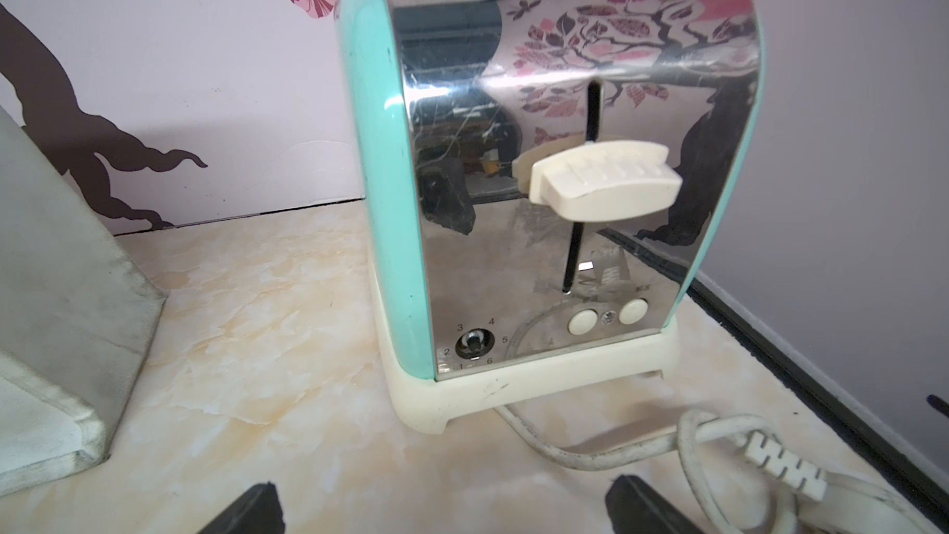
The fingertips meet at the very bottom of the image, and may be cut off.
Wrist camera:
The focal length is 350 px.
Question: Relative to my gripper, is the toaster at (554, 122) on the left or the right?
Answer: I'd say right.

Question: Would the gripper still be short of the toaster after advancing 4cm in the direction it points? Yes or no?
Answer: yes

Question: In the gripper's camera frame: up or down to point at the toaster?
Answer: Move up in the image.

